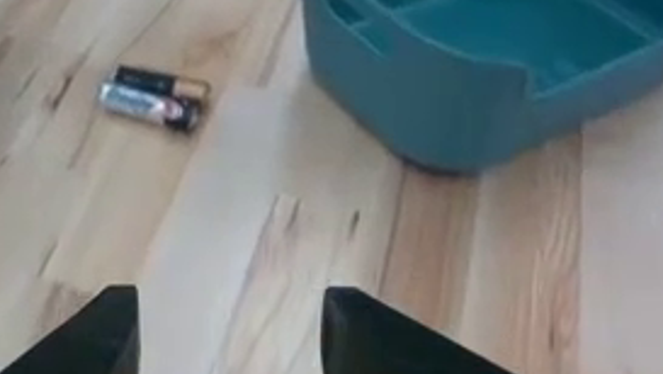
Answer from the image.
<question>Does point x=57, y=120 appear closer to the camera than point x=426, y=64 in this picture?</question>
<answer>No</answer>
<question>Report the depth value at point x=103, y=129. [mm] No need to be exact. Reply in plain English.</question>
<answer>About 375 millimetres.</answer>
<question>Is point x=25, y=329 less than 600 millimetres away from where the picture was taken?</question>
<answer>Yes</answer>
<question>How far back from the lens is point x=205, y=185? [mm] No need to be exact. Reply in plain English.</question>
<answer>Around 358 millimetres.</answer>
